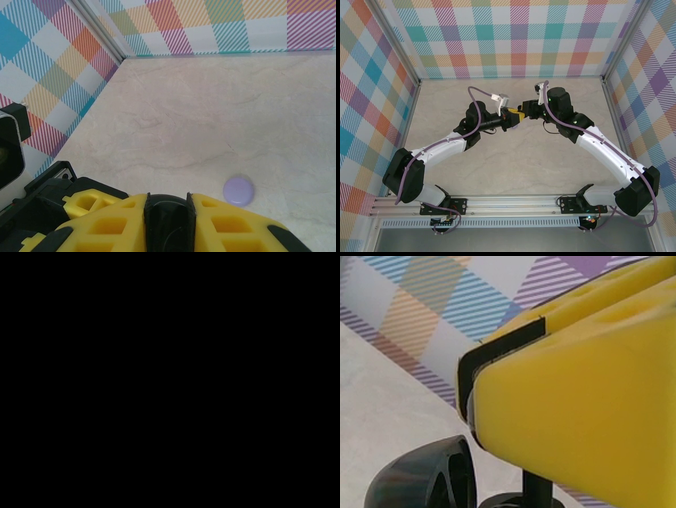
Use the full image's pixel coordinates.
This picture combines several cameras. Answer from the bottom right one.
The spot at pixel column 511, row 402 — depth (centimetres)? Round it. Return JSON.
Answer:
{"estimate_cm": 7}
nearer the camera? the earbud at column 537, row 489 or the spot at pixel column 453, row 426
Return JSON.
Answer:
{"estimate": "earbud at column 537, row 489"}
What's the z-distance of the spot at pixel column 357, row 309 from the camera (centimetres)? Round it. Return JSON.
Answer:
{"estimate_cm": 78}
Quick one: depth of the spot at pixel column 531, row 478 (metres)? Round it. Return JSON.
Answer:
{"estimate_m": 0.08}
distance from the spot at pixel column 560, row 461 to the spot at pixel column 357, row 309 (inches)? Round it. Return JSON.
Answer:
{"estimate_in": 30}
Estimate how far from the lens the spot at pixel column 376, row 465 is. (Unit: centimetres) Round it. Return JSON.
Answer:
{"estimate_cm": 49}
